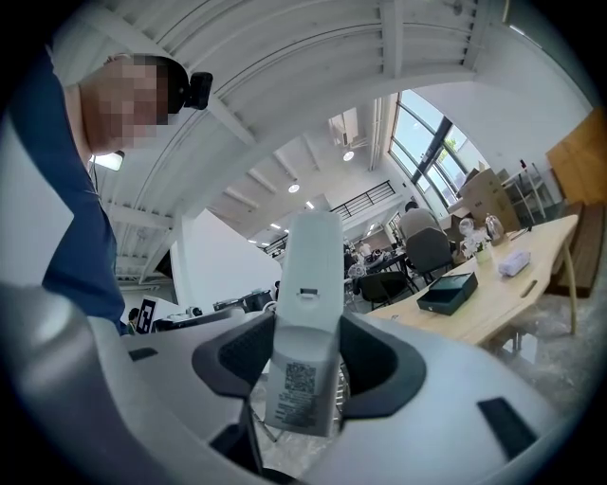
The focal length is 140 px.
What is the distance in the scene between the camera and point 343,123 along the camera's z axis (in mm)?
4328

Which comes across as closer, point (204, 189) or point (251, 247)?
point (204, 189)

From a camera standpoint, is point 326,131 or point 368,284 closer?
point 368,284

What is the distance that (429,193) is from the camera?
13.821 ft

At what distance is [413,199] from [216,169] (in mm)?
6752

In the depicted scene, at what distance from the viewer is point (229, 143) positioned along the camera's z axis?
1.413 m

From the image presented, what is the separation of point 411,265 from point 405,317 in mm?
1383

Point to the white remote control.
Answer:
(310,276)

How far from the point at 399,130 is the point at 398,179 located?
87.24 inches

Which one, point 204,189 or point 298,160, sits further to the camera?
point 298,160

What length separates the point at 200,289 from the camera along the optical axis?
5.314ft

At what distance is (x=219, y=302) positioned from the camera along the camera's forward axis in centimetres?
201.0

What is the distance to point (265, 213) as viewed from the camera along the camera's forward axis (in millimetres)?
7683

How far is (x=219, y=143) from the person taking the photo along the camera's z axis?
1354 mm

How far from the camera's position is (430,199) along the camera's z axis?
4.293 metres

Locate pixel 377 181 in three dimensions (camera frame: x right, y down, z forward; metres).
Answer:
(3.772, -3.288, 6.718)

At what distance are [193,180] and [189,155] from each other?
0.410m

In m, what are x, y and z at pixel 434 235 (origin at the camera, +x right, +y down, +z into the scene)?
(1.220, -0.081, 1.088)
